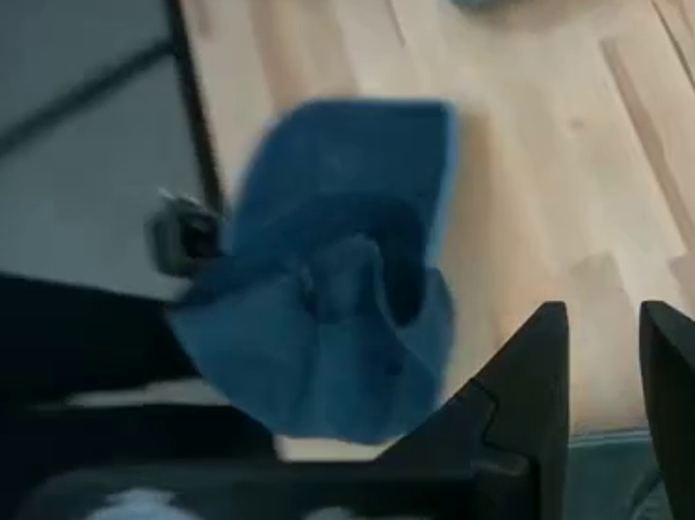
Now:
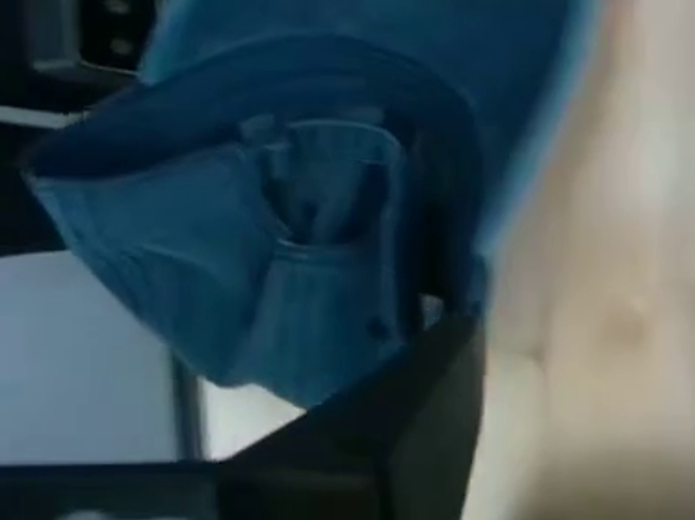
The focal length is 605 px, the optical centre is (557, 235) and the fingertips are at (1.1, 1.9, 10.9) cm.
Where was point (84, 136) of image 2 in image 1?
[195, 291]
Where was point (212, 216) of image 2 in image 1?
[274, 321]
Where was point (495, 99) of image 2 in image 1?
[425, 195]
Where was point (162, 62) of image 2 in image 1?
[234, 242]
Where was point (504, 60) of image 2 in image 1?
[425, 173]
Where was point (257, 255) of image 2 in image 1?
[305, 340]
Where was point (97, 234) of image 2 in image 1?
[209, 345]
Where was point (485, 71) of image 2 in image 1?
[416, 183]
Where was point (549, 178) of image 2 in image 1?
[458, 229]
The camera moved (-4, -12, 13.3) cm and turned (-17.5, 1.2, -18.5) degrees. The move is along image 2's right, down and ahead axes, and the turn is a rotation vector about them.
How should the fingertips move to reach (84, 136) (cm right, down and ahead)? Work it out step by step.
Match in image 1: (195, 291)
Lens distortion: small
Corrected for the turn = (195, 291) rotated by (17.5, -1.2, 18.5) degrees = (191, -23)
Disparity in y = -23 - 136 = -159 px
Pixels from centre = -23 - 235 = -258 px
Depth = (focal length * move down - pixels from centre * move ahead) / disparity = (605 * (-12) - (-258) * 13.3) / (-159) = (-7260 - (-3431.4)) / (-159) = -3828.6 / (-159) = 24.1 cm
Right of the camera ≈ -19.1 cm
Down from the camera ≈ -4.0 cm
Offset = (right, down, depth) - fingertips = (-19.1, -4.0, 24.1) - (1.1, 1.9, 10.9) = (-20.2, -5.9, 13.2) cm
Is that point where the fingertips would close? no
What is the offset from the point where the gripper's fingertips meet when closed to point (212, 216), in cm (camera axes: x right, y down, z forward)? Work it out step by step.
Match in image 1: (274, 321)
Lens distortion: small
Corrected for the turn = (274, 321) rotated by (17.5, -1.2, 18.5) degrees = (268, 37)
Disparity in y = 37 - 216 = -179 px
Pixels from centre = 37 - 235 = -198 px
Depth = (focal length * move down - pixels from centre * move ahead) / disparity = (605 * (-12) - (-198) * 13.3) / (-179) = (-7260 - (-2633.4)) / (-179) = -4626.6 / (-179) = 25.8 cm
Right of the camera = (x - centre x) * depth / focal length = (212 - 557) * 25.8 / 605 = -14.7 cm
Down from the camera = (y - centre y) * depth / focal length = (216 - 235) * 25.8 / 605 = -0.8 cm
Offset = (right, down, depth) - fingertips = (-14.7, -0.8, 25.8) - (1.1, 1.9, 10.9) = (-15.8, -2.7, 14.9) cm
Is that point where the fingertips would close? no
